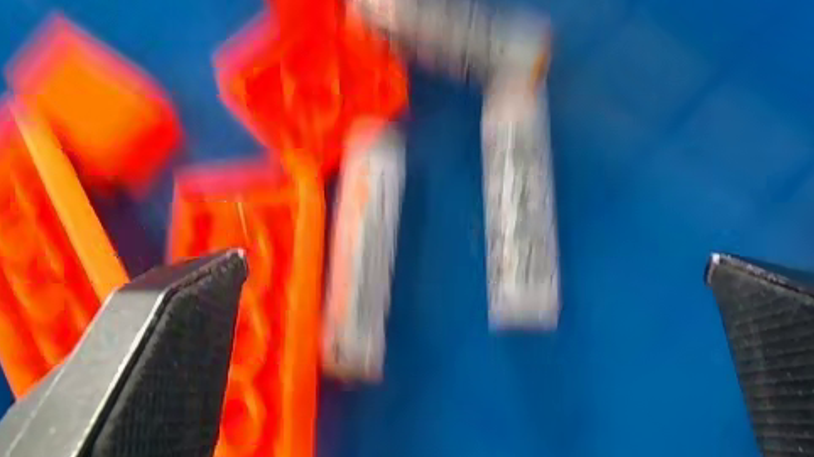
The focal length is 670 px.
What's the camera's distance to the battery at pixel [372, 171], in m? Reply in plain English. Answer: Measured from the camera, the battery at pixel [372, 171] is 0.147 m away.
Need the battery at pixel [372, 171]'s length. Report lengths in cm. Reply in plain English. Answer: Measured end to end, the battery at pixel [372, 171] is approximately 5.8 cm.
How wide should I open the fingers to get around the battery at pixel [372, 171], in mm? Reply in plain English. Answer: The true width of the battery at pixel [372, 171] is 14 mm.
